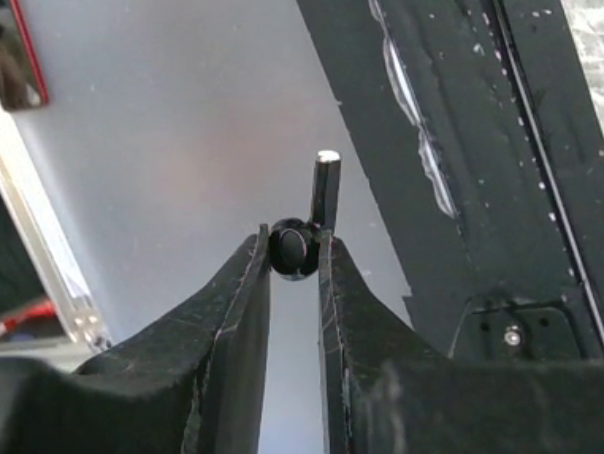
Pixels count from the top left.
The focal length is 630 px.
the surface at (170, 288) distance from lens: 0.605 m.
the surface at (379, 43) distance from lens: 0.390 m.
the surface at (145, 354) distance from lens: 0.080 m.
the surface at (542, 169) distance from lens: 0.372 m.
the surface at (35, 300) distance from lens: 0.944 m.
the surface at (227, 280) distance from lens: 0.112 m.
